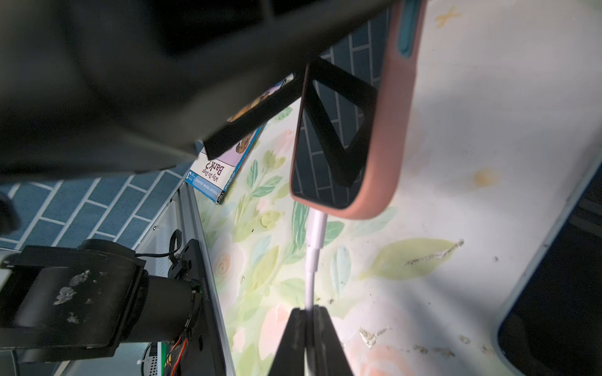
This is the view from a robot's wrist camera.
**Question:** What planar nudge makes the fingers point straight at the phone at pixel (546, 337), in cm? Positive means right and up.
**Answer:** [10.6, -0.5]

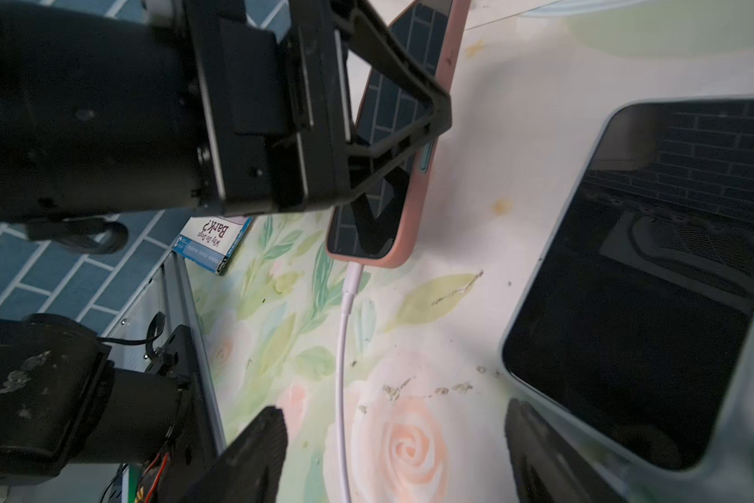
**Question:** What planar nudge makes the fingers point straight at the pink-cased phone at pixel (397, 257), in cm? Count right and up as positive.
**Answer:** [0.4, 1.6]

